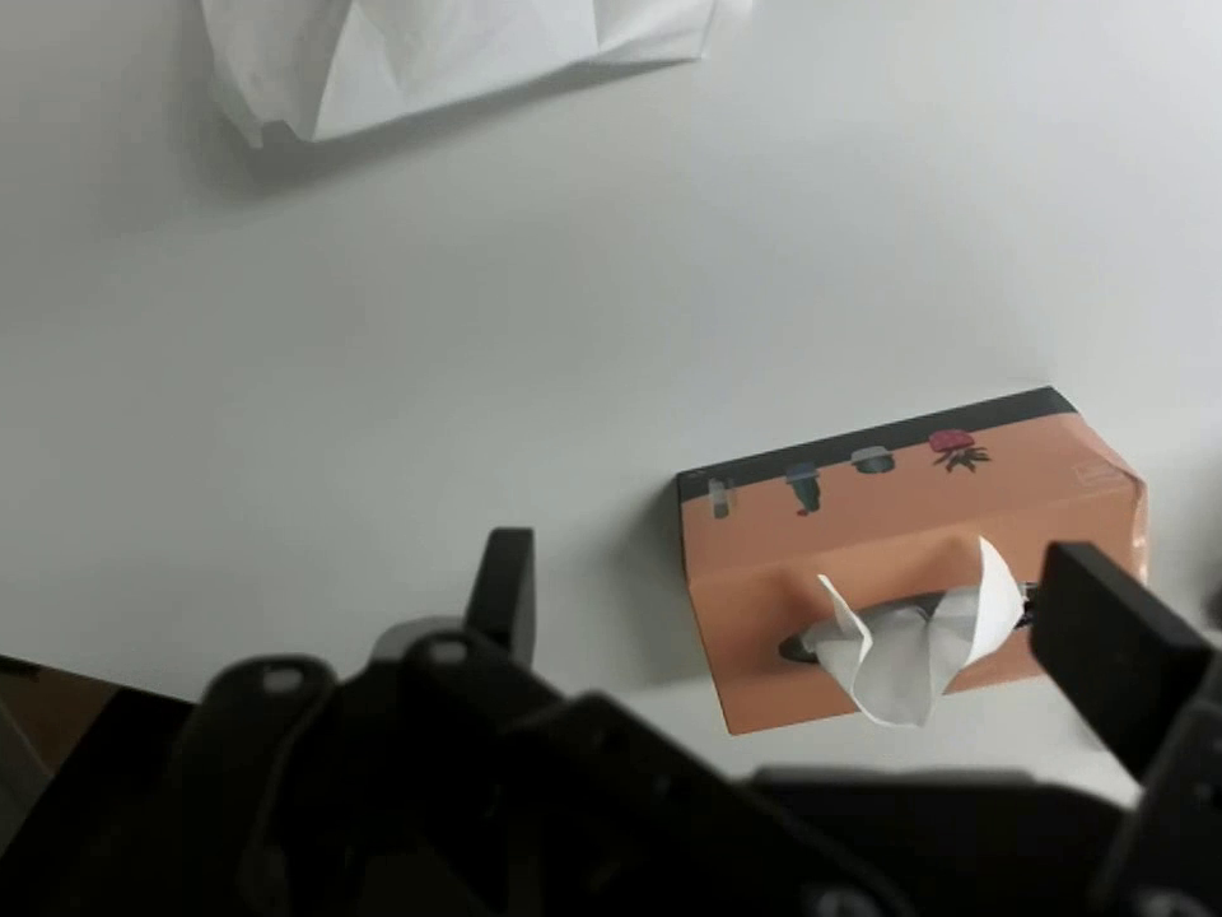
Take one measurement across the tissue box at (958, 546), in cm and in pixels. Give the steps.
Actual size ≈ 23.4 cm
Endpoints: (693, 610), (1147, 502)
Size in the image = sqrt((1147 - 693)^2 + (610 - 502)^2) = 467 px
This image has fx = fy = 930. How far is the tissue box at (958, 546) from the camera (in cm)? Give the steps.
Distance = focal length * actual size / size in the image = 930 * 23.4 / 467 = 46.6 cm
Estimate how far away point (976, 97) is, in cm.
49.8
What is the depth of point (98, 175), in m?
0.531
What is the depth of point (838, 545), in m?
0.490
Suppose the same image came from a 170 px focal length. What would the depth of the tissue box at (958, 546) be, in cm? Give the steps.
Distance = focal length * actual size / size in the image = 170 * 23.4 / 467 = 8.5 cm
